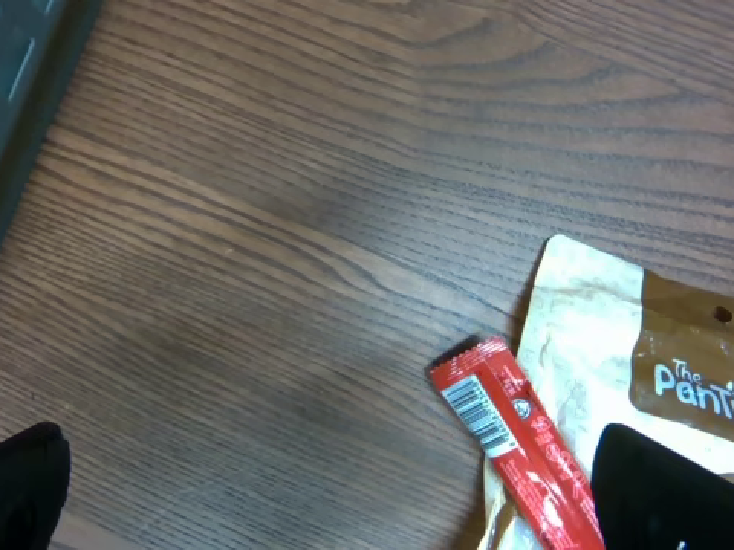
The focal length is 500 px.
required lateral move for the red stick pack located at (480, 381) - right
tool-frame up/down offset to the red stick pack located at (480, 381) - down by 2 inches
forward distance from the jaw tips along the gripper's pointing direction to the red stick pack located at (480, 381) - 4 inches
